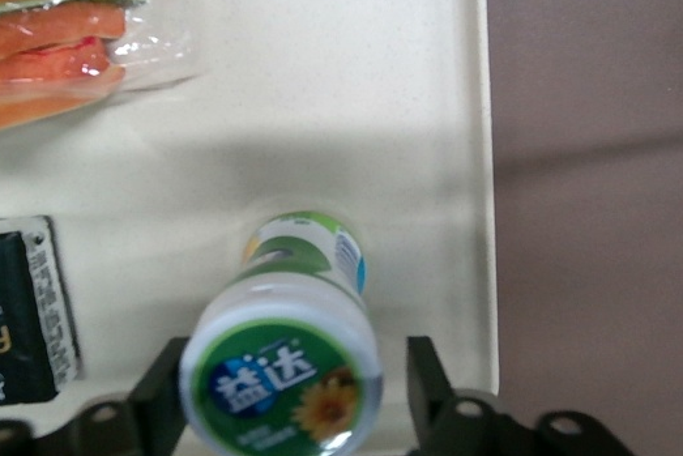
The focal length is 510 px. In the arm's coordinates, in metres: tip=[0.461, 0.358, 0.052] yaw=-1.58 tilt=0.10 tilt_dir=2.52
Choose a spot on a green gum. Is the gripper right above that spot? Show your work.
Green gum: pixel (284, 391)
Going straight down, the gripper lands at: (304, 352)
Error right in the picture ≈ -0.002 m
Error up in the picture ≈ 0.004 m
Picture right, in the arm's axes = (cos(yaw), sin(yaw)) = (cos(-1.58), sin(-1.58)) = (-0.009, -1.000)
Picture up, in the arm's axes = (-sin(yaw), cos(yaw)) = (1.000, -0.009)
Move = error right × picture right + error up × picture up = -0.002 × (-0.009, -1.000) + 0.004 × (1.000, -0.009) = (0.004, 0.002) m
New position = tip + move = (0.461, 0.358) + (0.004, 0.002) = (0.465, 0.360) m
Length of the move = √(0.004² + 0.002²) = 0.004 m
Lined up (within 0.02 m)? 0.004 < 0.02, so yes
